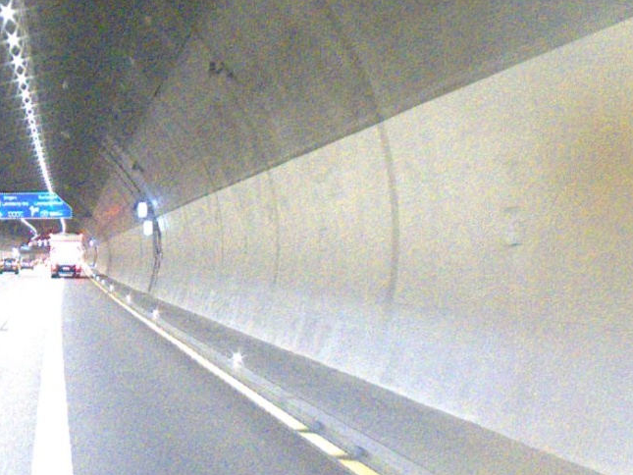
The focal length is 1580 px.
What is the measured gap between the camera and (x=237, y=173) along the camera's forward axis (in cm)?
3350

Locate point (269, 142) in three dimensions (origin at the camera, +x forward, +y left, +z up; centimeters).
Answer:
(2787, 83, 158)

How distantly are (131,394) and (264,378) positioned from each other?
7.79 ft

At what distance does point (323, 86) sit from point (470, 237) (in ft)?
20.7

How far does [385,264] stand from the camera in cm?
1997

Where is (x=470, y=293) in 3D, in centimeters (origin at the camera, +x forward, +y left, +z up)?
(1588, -149, -53)

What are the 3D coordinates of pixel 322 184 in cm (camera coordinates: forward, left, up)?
(2412, -7, 77)

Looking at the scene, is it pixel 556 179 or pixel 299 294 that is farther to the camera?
pixel 299 294

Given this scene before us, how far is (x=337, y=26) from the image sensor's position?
63.3ft

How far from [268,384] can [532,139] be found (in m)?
6.34

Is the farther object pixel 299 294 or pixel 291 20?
pixel 299 294

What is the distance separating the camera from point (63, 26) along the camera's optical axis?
129 feet

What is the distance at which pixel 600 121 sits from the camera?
480 inches

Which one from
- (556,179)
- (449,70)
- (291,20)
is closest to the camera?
(556,179)

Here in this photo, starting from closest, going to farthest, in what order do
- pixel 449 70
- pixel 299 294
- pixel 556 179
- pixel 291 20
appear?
pixel 556 179, pixel 449 70, pixel 291 20, pixel 299 294

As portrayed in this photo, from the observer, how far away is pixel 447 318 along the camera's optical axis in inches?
653

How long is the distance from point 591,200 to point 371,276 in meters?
8.33

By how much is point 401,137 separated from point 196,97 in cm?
1541

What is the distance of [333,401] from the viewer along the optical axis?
55.2 feet

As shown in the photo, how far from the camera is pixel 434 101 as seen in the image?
54.8 ft

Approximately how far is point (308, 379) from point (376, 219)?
87.3 inches

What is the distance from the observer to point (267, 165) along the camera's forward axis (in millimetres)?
29285

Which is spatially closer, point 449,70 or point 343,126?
point 449,70
